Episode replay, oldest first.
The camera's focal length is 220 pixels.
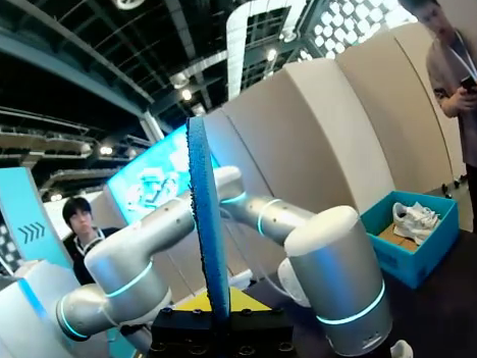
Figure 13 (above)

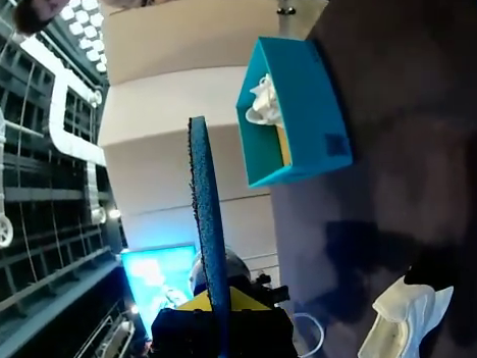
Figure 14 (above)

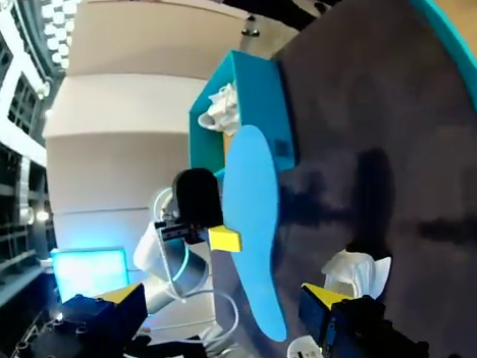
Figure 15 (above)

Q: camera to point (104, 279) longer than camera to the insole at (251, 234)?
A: Yes.
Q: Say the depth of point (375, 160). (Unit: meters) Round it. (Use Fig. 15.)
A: 0.3m.
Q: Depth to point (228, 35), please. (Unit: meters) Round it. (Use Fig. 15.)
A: 1.9m.
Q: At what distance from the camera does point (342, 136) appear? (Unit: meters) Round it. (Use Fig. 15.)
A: 0.4m.
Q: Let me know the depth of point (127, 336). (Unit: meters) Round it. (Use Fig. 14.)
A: 4.6m.
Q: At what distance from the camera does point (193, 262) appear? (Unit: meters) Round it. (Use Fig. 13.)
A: 1.9m.
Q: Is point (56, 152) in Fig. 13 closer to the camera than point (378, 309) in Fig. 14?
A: No.
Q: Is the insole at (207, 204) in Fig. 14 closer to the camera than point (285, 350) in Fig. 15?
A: Yes.
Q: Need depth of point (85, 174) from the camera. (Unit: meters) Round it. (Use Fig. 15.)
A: 1.4m.
